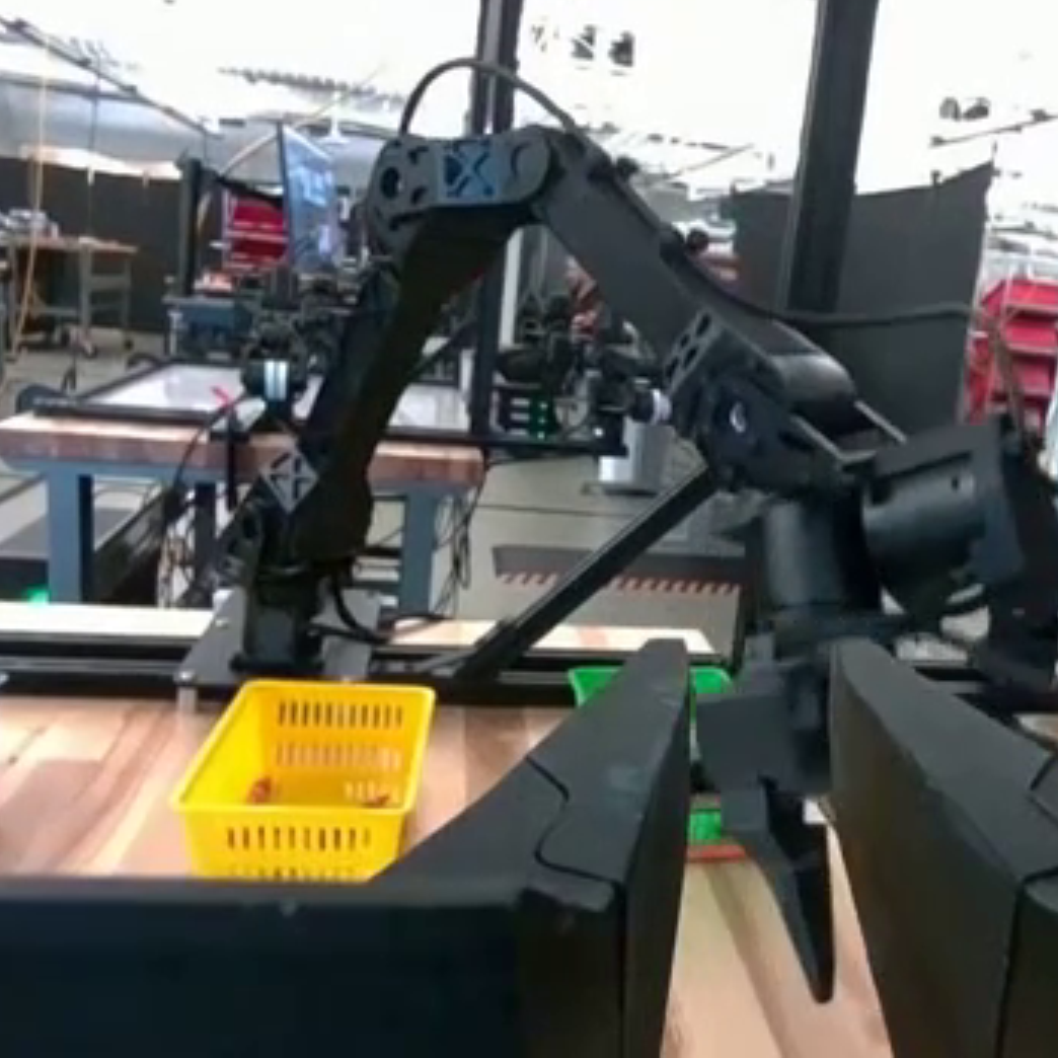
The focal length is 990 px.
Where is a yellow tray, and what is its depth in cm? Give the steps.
Pixel: (290, 779)
Edges: (187, 775), (418, 786)
Size in the image = √((418 − 187)² + (786 − 775)²) = 231 px
Physical size ≈ 13.3 cm
Distance = focal length × physical size ÷ size in the image = 990 × 13.3 ÷ 231 = 57.0 cm
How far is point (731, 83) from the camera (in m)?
4.61
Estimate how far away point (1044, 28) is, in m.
3.80
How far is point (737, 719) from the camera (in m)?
0.36
